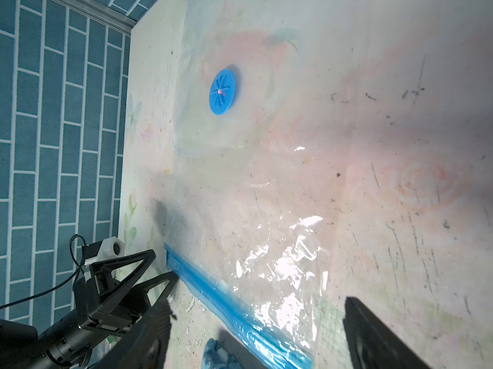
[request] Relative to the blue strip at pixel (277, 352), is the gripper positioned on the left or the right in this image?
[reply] Left
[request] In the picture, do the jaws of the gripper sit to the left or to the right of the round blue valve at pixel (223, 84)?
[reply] Right
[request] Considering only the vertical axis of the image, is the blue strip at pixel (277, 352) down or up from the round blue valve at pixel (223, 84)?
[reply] Down
